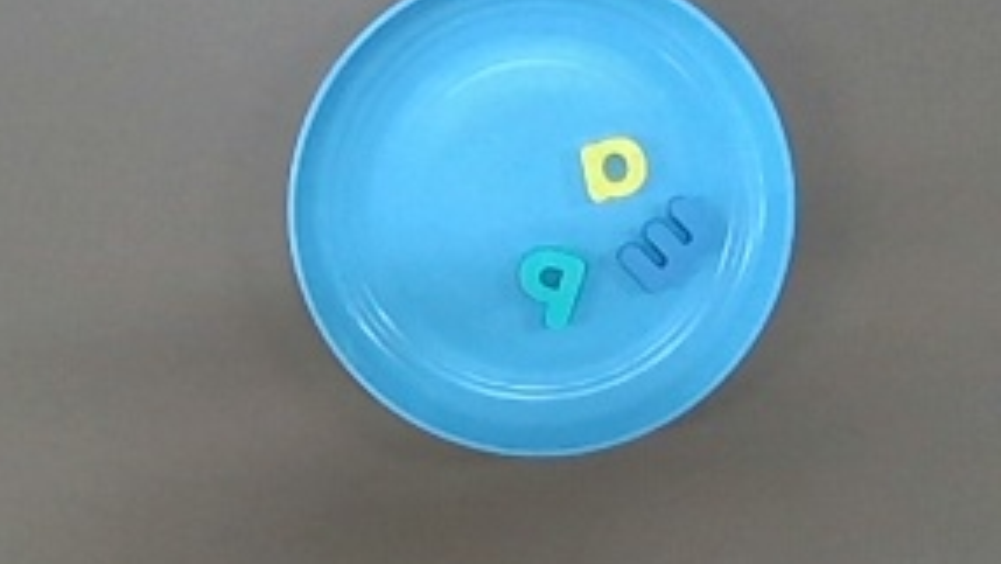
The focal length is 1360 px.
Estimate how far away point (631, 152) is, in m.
0.54
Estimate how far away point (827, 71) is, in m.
0.54
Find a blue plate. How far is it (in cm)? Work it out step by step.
Position in the image: (540, 176)
Endpoints: (288, 206), (792, 206)
Apparent size = 792 − 288 = 504 px
Actual size ≈ 19.6 cm
Distance from the camera = focal length × actual size ÷ apparent size = 1360 × 19.6 ÷ 504 = 52.9 cm
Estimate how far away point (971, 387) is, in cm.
56.6
